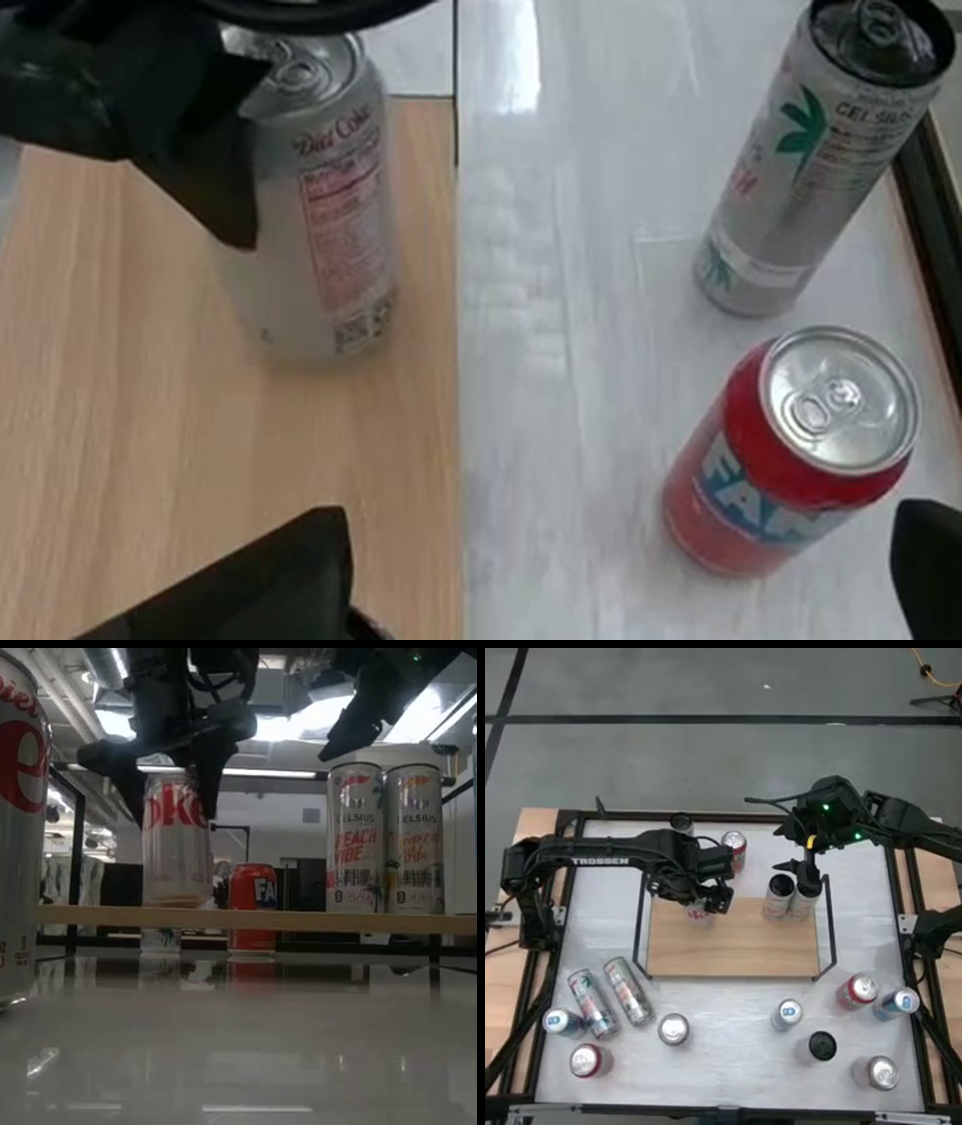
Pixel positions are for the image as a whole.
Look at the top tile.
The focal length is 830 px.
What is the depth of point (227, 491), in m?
0.316
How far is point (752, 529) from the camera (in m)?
0.301
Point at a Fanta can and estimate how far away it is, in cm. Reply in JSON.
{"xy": [788, 453], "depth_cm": 26.3}
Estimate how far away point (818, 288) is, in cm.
43.8
